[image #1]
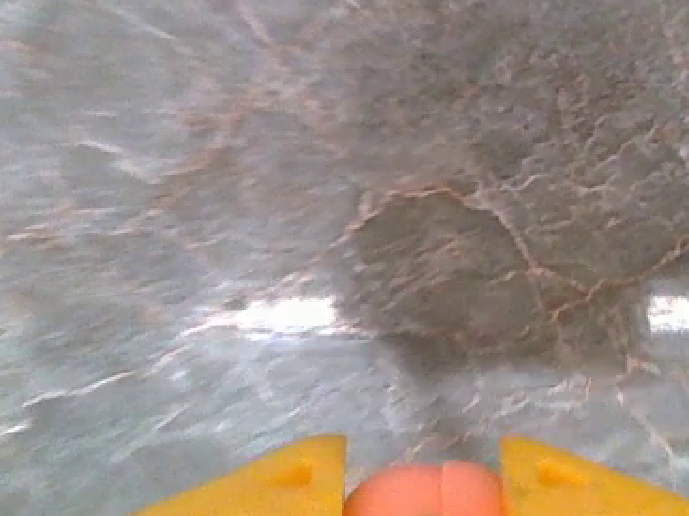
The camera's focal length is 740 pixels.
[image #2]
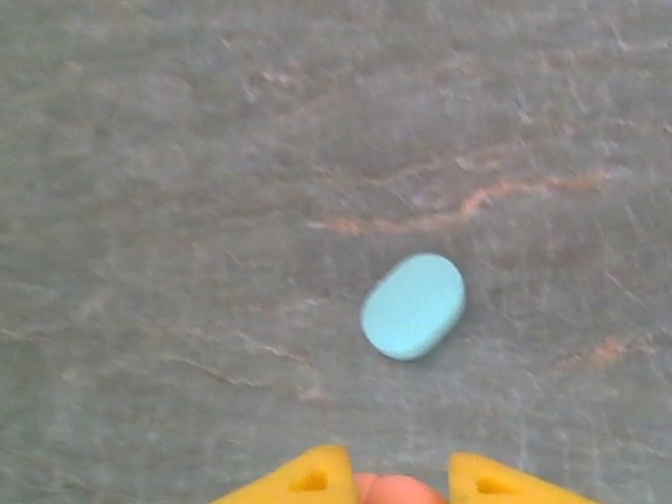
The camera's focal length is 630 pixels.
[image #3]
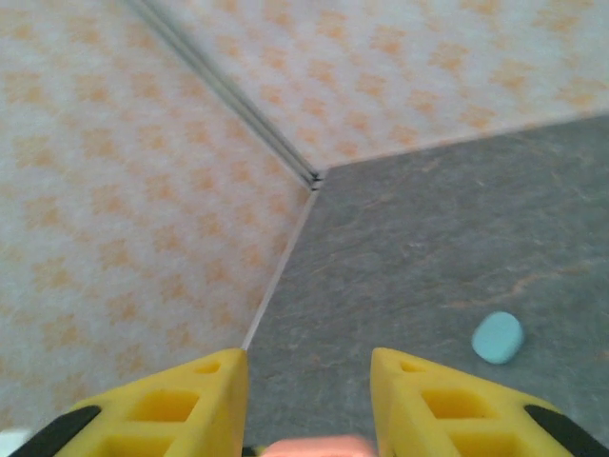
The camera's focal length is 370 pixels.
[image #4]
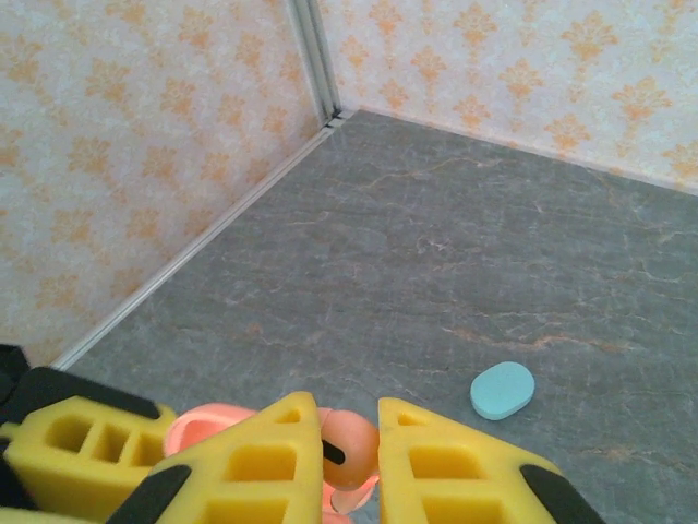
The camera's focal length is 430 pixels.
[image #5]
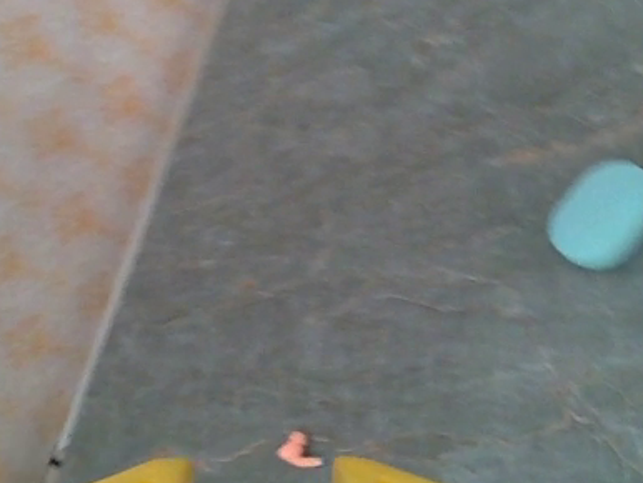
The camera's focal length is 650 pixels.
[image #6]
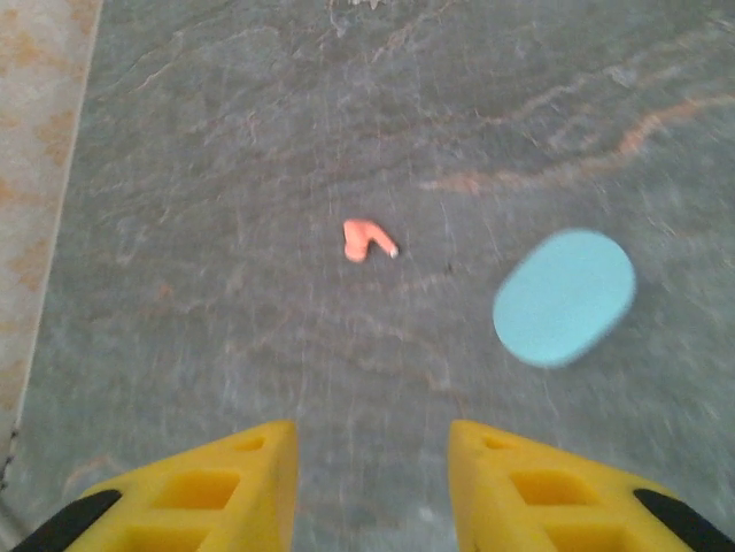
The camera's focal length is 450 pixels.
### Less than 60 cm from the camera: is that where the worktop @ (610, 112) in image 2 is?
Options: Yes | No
Yes

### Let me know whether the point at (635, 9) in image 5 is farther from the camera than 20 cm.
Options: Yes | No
Yes

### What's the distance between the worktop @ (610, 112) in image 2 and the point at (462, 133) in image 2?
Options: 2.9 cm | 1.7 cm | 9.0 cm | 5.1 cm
9.0 cm

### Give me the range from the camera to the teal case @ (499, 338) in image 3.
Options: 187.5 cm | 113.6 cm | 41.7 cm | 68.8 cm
41.7 cm

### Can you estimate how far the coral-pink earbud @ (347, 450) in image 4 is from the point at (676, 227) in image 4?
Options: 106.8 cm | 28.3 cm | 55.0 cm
55.0 cm

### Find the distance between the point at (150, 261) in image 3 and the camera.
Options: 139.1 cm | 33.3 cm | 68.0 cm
68.0 cm

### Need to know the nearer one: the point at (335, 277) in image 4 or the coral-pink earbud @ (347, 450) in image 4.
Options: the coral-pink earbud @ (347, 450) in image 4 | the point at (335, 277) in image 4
the coral-pink earbud @ (347, 450) in image 4

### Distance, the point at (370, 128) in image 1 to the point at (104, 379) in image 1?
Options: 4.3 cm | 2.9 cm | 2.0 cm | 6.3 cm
6.3 cm

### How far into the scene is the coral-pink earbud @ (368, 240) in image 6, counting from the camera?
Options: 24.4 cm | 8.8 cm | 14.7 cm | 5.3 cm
24.4 cm

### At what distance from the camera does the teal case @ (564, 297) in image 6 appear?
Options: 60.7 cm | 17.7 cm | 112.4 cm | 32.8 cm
17.7 cm

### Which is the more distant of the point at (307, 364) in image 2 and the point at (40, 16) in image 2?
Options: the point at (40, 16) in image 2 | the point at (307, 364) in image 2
the point at (40, 16) in image 2

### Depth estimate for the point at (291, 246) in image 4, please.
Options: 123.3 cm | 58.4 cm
58.4 cm

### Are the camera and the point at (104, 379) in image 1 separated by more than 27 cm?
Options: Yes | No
No

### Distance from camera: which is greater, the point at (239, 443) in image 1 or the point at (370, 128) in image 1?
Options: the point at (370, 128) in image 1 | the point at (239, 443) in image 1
the point at (239, 443) in image 1

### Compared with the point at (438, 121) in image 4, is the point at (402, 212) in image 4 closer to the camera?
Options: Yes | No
Yes

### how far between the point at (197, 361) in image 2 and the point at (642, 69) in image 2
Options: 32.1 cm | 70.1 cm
32.1 cm

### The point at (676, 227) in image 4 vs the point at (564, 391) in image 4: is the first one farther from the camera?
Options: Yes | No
Yes

